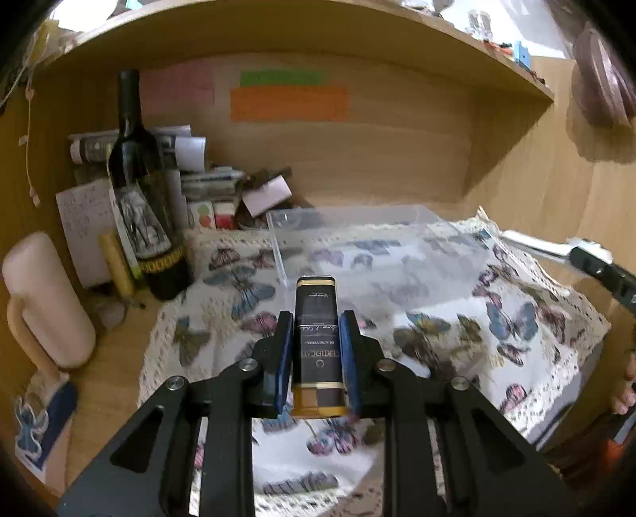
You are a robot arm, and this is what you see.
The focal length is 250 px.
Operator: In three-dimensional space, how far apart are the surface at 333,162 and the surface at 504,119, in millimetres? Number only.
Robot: 388
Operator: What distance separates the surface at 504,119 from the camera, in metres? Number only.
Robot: 0.334
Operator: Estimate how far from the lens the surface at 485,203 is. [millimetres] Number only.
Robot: 449
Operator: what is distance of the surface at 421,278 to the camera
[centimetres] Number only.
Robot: 25.8
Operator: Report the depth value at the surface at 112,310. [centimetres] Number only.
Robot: 24.9
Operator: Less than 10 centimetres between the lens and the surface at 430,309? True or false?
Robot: False
